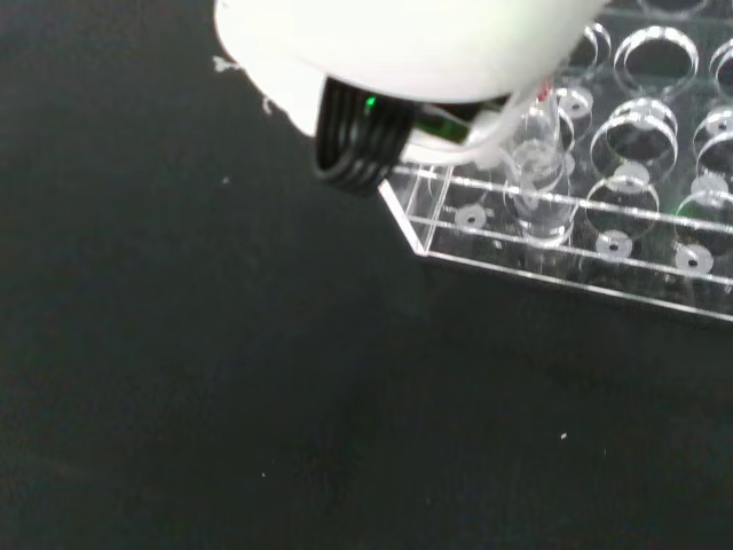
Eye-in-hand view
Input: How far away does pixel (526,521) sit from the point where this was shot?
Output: 21.3 cm
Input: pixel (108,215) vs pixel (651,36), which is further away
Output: pixel (108,215)
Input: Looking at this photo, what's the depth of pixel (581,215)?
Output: 23.5 cm
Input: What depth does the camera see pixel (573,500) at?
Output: 21.2 cm
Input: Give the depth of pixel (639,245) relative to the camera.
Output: 22.7 cm
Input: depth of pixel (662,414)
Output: 21.3 cm
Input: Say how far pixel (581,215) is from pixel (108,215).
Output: 18.4 cm
